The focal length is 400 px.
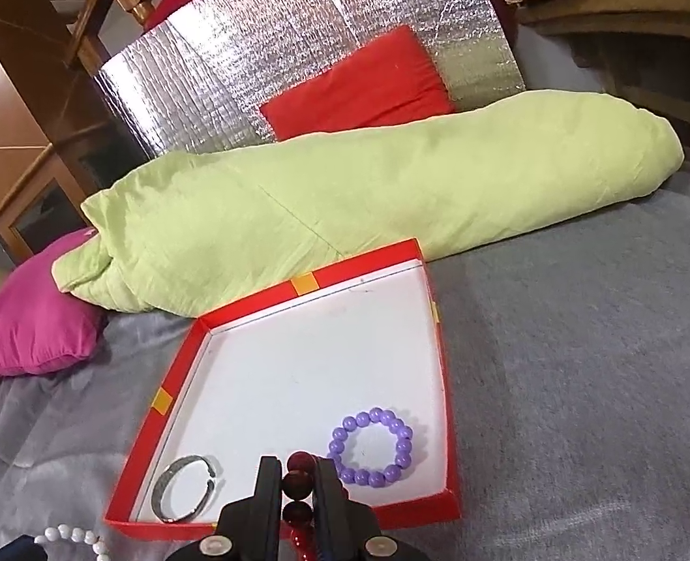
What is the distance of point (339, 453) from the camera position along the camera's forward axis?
0.233 m

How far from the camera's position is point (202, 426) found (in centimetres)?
31.7

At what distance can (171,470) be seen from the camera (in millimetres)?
279

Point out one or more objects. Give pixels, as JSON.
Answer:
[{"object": "red bead bracelet", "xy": [299, 485]}]

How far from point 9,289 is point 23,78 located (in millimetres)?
622

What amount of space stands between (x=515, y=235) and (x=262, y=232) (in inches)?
10.56

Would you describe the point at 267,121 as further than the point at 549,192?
Yes

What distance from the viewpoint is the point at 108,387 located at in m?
0.489

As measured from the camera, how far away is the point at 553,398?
21.2 centimetres

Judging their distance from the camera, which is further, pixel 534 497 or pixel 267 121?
pixel 267 121

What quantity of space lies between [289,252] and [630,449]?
0.371 metres

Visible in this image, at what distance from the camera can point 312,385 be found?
0.304 meters

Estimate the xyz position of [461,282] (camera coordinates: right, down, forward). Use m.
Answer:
(0.104, -0.001, 0.348)

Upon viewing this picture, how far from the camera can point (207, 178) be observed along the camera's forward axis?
18.96 inches

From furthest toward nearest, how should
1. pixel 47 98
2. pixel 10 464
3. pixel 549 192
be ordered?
pixel 47 98 > pixel 10 464 > pixel 549 192

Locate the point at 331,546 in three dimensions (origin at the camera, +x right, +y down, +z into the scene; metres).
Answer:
(-0.001, 0.053, 0.068)

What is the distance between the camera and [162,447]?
31.5cm

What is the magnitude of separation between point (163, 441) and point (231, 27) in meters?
0.934
